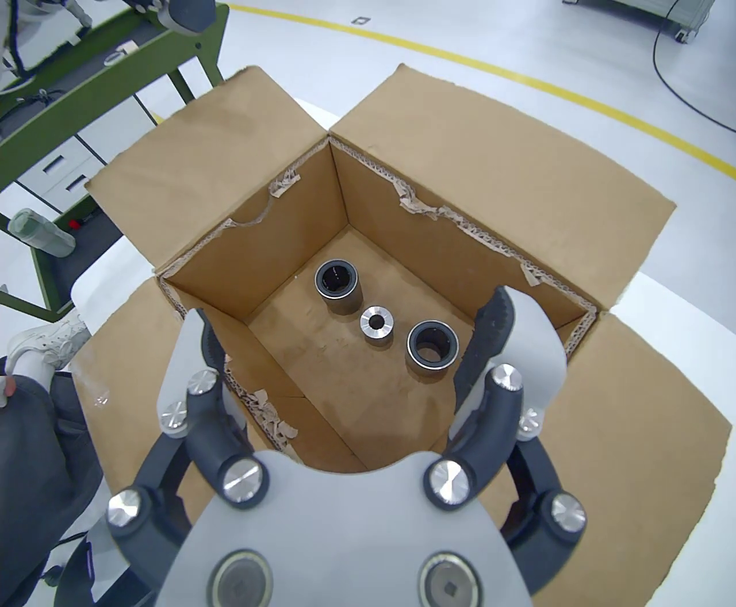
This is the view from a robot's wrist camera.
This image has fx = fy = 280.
Operator: Estimate the true distance between the surface at column 295, row 267 and the open cardboard box at column 517, row 190.
A) 11.4 in
B) 5.3 in
C) 24.2 in
Robot: A
Operator: Estimate the true distance between the surface at column 604, row 92 and the surface at column 575, row 405.
A) 45.1 in
B) 83.6 in
C) 155.1 in
Robot: B
Operator: Estimate the true distance between the surface at column 532, row 453 and the surface at column 562, row 120.
A) 17.6 in
B) 73.5 in
C) 45.6 in
D) 28.4 in
Robot: B
